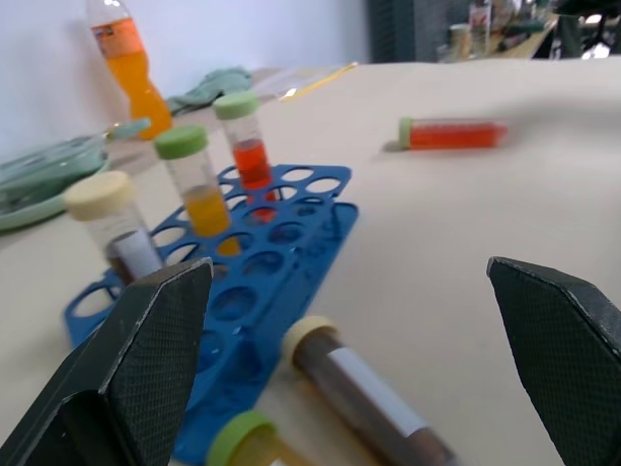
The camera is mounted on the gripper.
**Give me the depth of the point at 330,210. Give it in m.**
Maybe 0.289 m.

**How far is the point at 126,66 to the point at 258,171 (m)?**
It comes to 0.434 m.

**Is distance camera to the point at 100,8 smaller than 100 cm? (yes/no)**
Yes

